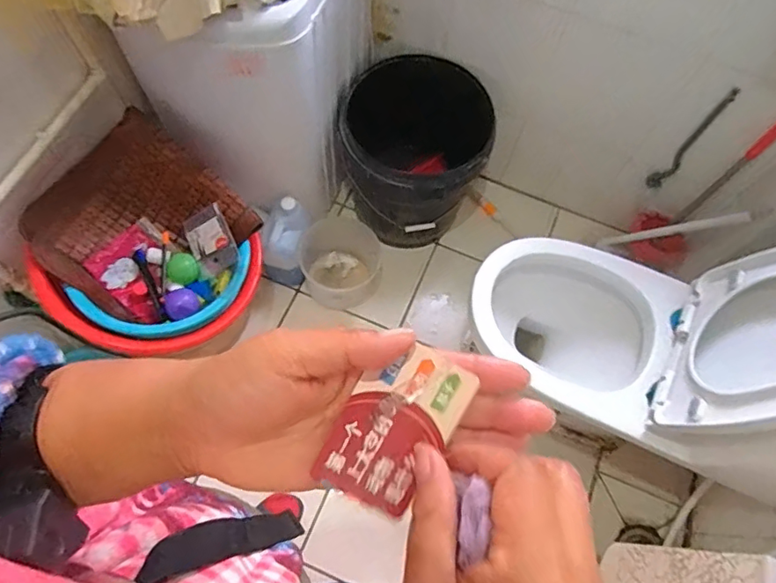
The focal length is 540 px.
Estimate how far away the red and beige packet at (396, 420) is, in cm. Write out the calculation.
Edge pixels: (437, 351), (350, 497)
Actual size ≈ 8.1 cm
Size in pixels = sqrt((437 - 350)^2 + (497 - 351)^2) = 170 px
Depth = focal length * actual size / size in pixels = 540 * 8.1 / 170 = 25.7 cm
